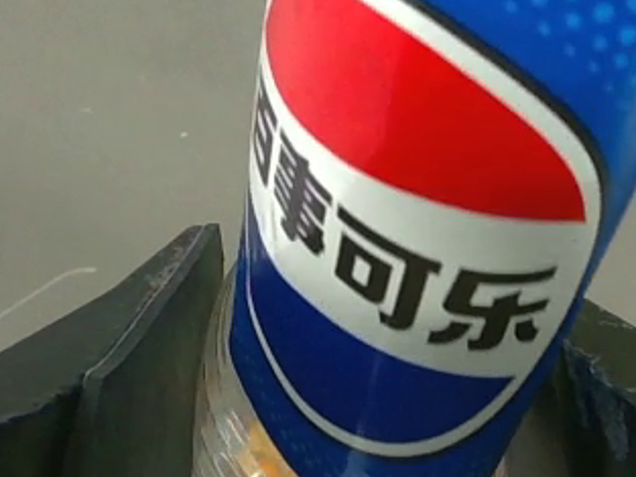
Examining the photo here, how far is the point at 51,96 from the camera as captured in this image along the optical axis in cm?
58.0

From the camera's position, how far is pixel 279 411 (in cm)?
10.1

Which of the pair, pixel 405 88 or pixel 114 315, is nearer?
pixel 405 88

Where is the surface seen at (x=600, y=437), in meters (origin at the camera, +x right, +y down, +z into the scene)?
(0.028, 0.020, 0.080)

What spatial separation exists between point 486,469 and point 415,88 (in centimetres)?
5.7

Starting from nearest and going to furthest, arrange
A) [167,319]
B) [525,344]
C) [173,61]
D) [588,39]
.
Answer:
[588,39], [525,344], [167,319], [173,61]

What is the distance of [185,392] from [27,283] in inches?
21.12

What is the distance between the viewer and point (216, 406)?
0.12m

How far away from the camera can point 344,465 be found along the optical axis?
99 millimetres

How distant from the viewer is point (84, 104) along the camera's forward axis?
56.8cm

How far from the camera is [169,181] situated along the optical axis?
54.1 centimetres

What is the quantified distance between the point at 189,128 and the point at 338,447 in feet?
1.48

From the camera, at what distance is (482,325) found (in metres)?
0.08

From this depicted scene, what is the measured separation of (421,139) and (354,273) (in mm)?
18

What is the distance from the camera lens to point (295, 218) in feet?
0.27

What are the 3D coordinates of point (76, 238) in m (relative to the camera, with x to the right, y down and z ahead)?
(-0.175, -0.001, 0.584)

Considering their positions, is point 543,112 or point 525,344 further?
point 525,344

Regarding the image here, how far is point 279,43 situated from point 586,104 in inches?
1.17

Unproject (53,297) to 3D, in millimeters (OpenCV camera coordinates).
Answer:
(-195, 42, 601)

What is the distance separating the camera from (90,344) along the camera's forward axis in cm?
9.0

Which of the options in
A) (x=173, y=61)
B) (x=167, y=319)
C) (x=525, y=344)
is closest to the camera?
(x=525, y=344)

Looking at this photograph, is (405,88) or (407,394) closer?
(405,88)
